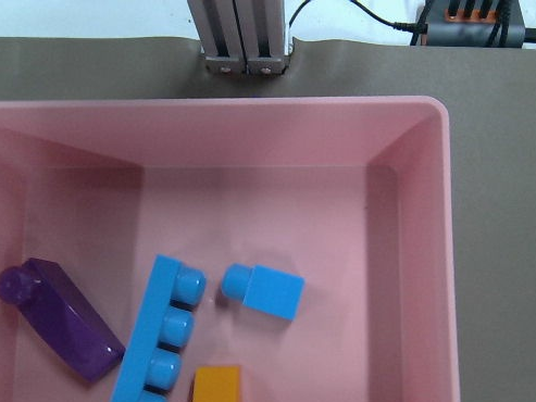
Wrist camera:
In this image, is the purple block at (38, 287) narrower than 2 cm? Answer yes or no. no
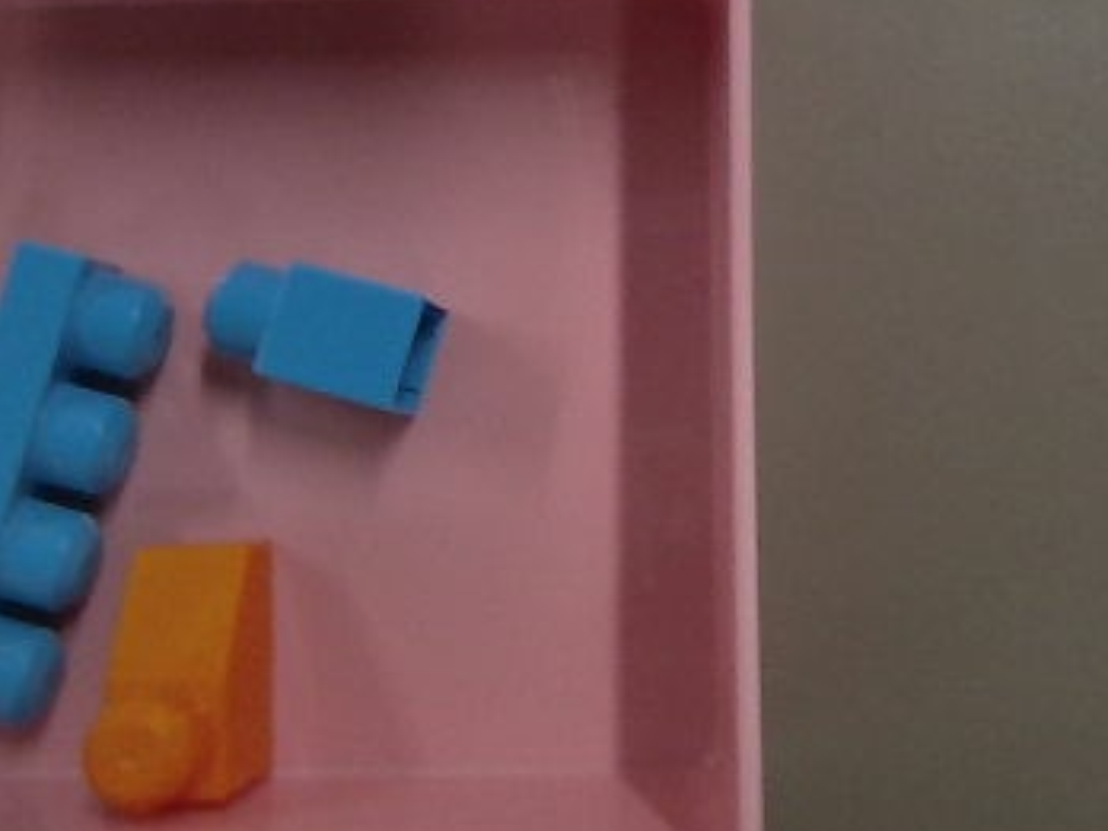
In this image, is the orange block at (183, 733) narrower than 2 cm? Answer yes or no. no
